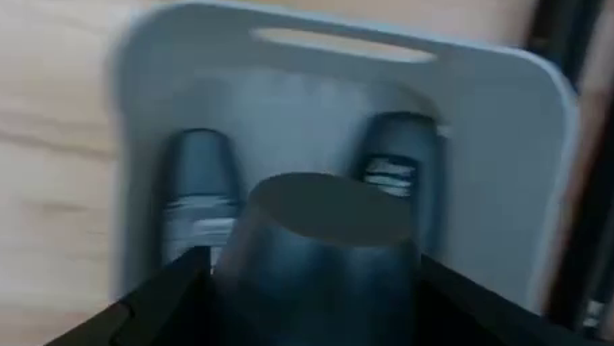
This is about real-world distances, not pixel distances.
Q: How far is the point at <298, 56> to the point at <387, 341>? Roughly is fine.
A: Close to 143 millimeters.
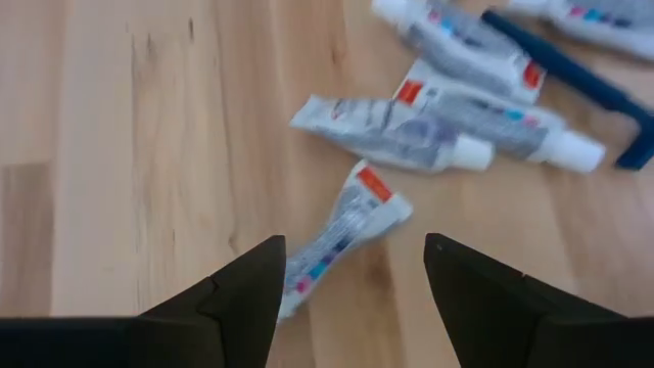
Q: How far is the point at <460, 92> to the point at <182, 16>? Roughly is fine.
A: Close to 184 millimeters.
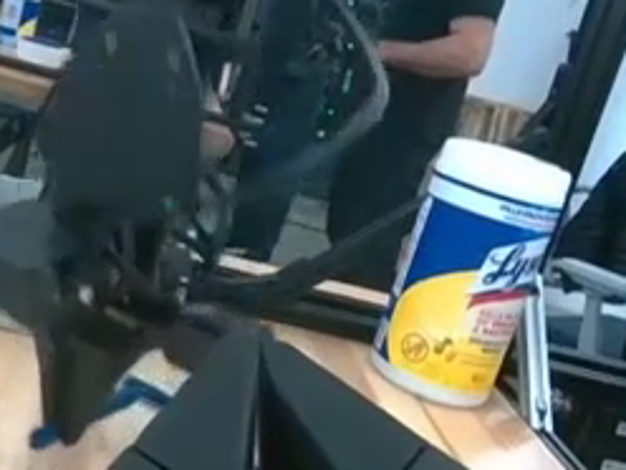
Q: How far is the point at <97, 286> to the point at <82, 122>? Roughly is fine.
A: Close to 75 millimeters.
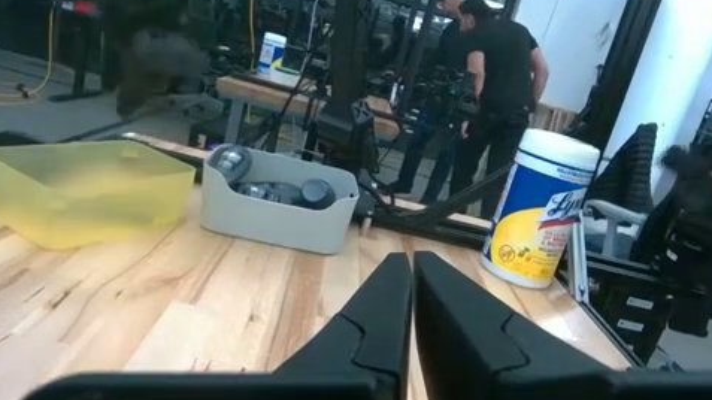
Q: How far is the point at <33, 76> to the point at <47, 199>? Roughly is fine.
A: Close to 4542 millimeters.
